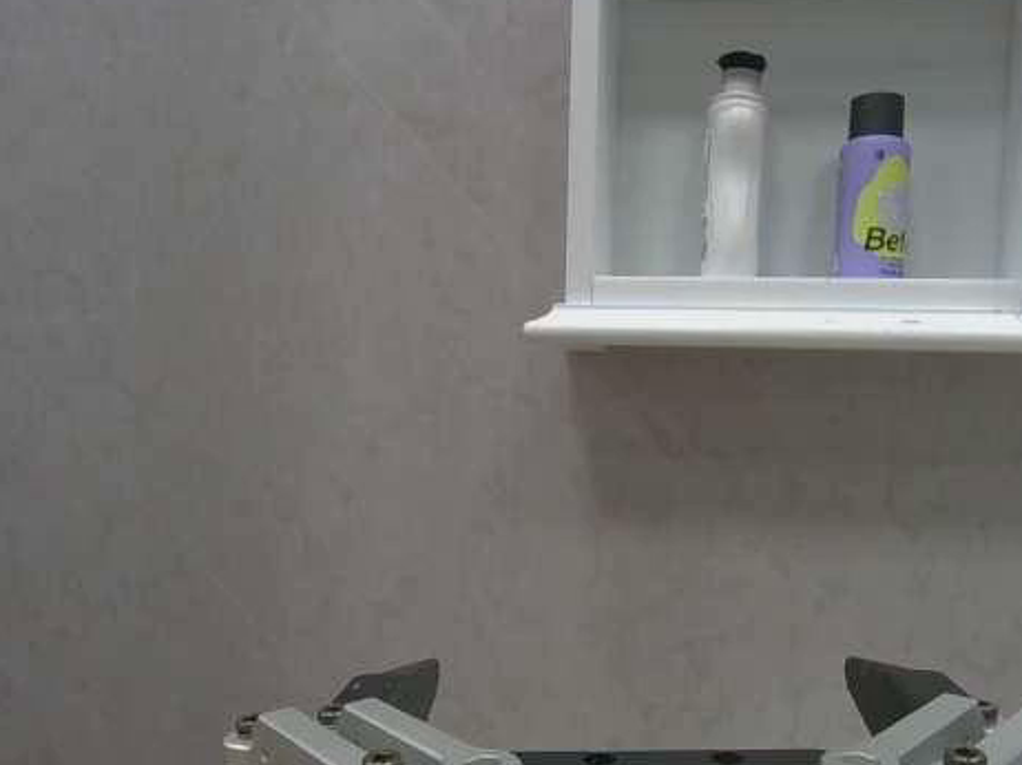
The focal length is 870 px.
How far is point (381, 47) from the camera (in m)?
0.639
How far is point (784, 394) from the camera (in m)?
0.616
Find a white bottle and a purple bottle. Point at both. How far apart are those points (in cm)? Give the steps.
White bottle: at (733, 166), depth ≈ 55.1 cm
Purple bottle: at (877, 182), depth ≈ 54.1 cm
Difference in the image plane ≈ 9.0 cm
Depth difference = 55.1 - 54.1 = 1.0 cm
Straight-line distance = √(difference in the image plane² + depth difference²) = √(9.0² + 1.0²) = 9.1 cm
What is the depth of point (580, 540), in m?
0.650
